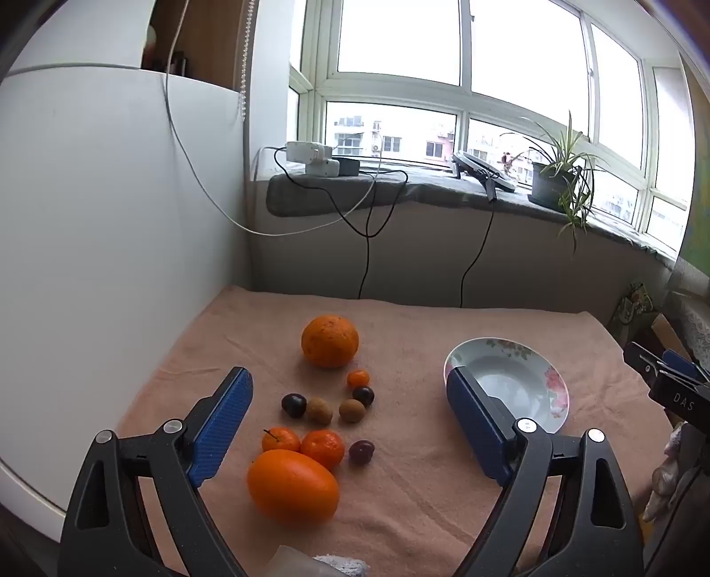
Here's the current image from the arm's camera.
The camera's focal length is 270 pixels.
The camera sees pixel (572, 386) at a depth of 293 mm.
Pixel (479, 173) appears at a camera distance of 588 mm.
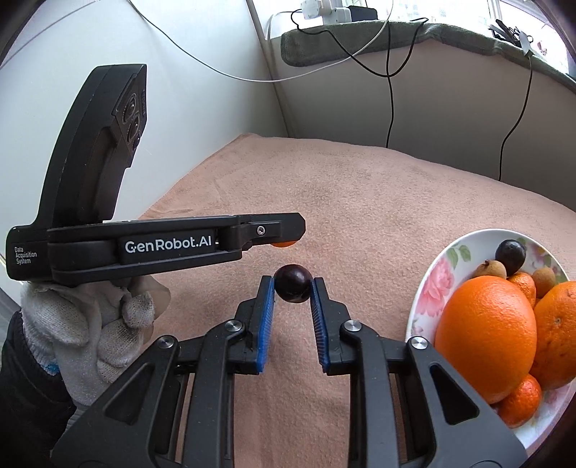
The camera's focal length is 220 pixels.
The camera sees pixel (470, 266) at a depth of 122 mm.
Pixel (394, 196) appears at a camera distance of 214 mm.
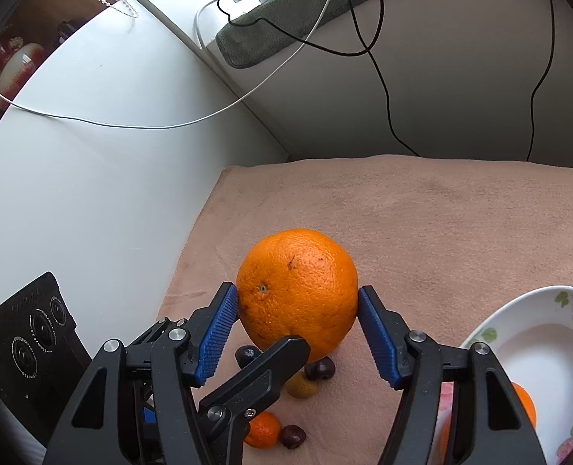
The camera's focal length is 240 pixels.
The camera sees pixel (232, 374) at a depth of 221 mm.
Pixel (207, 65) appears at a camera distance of 338 mm.
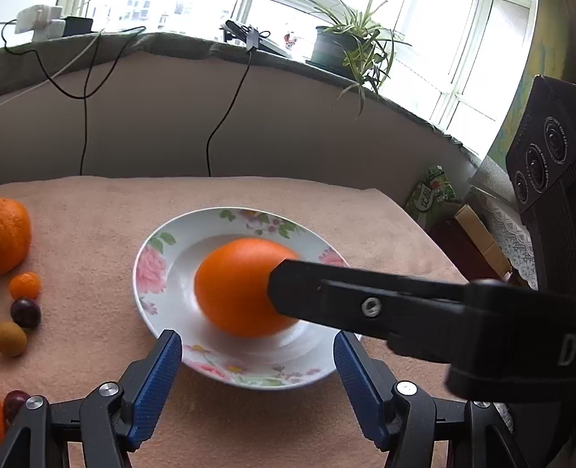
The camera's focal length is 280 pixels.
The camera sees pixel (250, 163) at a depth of 538 mm.
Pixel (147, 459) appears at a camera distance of 97 mm.
